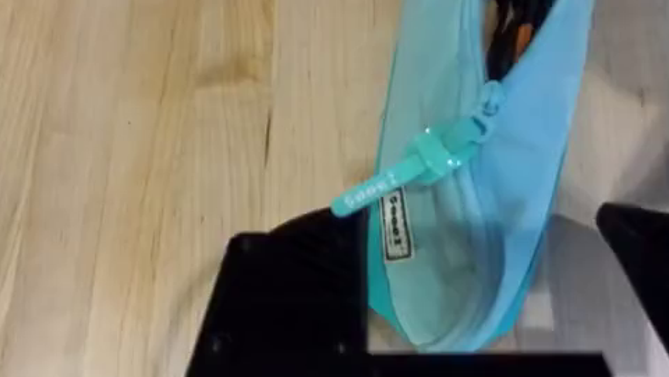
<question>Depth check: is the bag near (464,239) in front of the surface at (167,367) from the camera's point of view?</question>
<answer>Yes</answer>
